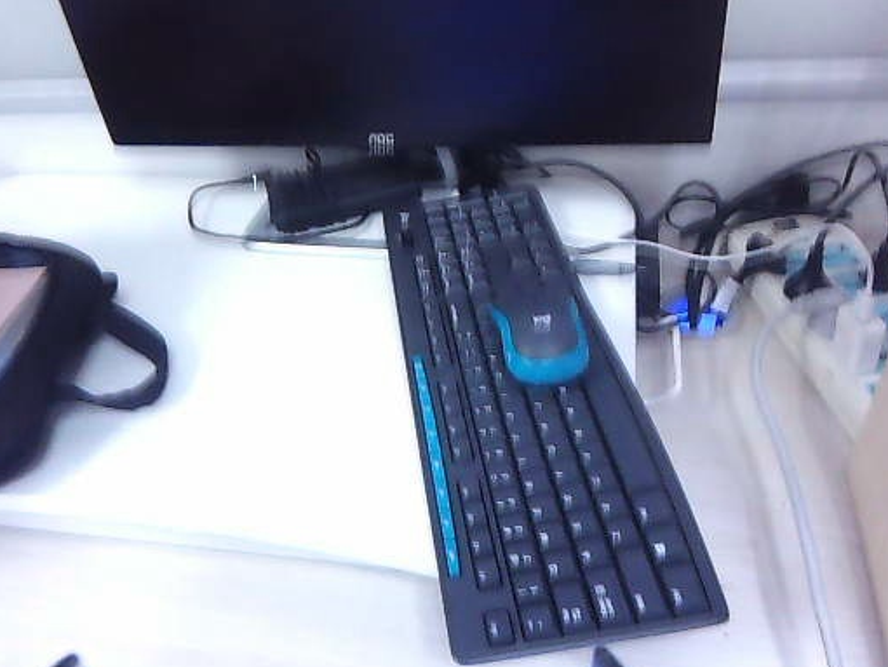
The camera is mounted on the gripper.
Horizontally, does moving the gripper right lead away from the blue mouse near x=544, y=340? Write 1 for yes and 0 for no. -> 0
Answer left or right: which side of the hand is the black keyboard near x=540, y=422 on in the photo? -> right
